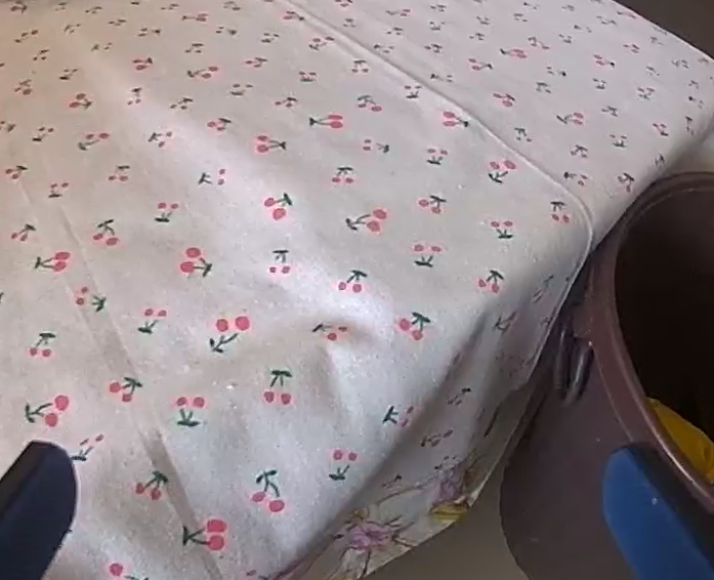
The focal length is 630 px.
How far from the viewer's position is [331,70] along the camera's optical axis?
1.151 feet

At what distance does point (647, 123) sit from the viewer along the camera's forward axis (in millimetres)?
344

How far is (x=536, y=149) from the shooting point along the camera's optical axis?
1.038 feet

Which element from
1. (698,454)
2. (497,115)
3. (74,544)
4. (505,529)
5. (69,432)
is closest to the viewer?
(74,544)

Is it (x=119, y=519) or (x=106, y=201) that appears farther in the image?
(x=106, y=201)

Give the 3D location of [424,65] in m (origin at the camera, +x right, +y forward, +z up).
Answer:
(0.041, 0.363, 0.135)

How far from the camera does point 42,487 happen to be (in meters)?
0.09

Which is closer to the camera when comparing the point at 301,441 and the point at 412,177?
the point at 301,441

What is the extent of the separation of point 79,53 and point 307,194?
0.21 metres

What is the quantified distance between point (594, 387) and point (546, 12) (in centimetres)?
29.2

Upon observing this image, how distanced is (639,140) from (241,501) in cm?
28.5

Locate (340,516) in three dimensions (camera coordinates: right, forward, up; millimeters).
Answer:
(-6, 244, -92)

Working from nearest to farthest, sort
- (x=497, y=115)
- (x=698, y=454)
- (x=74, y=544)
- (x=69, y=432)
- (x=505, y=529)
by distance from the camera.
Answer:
1. (x=74, y=544)
2. (x=69, y=432)
3. (x=497, y=115)
4. (x=698, y=454)
5. (x=505, y=529)

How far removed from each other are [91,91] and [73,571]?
0.27 m

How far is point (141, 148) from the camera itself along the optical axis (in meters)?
0.31

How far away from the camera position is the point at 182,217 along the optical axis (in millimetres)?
280

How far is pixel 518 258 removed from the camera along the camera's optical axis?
0.26m

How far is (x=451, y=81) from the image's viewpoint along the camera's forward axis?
354mm

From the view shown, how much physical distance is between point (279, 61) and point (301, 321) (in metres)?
0.18

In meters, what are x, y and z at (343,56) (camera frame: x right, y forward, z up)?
(-0.008, 0.362, 0.140)

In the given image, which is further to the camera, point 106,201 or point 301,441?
point 106,201

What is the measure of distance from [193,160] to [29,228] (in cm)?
8.8

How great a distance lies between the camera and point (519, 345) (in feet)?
1.03
